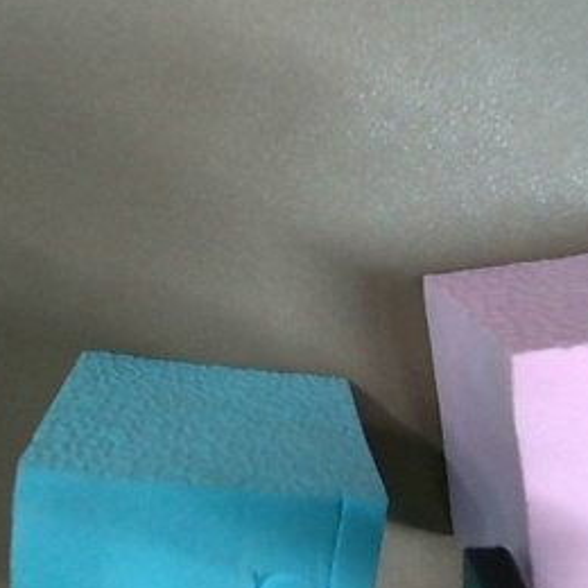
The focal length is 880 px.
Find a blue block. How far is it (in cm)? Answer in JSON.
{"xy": [202, 505], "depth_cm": 13.5}
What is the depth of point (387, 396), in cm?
19.6
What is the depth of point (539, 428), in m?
0.136
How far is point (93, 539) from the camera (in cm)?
13.6
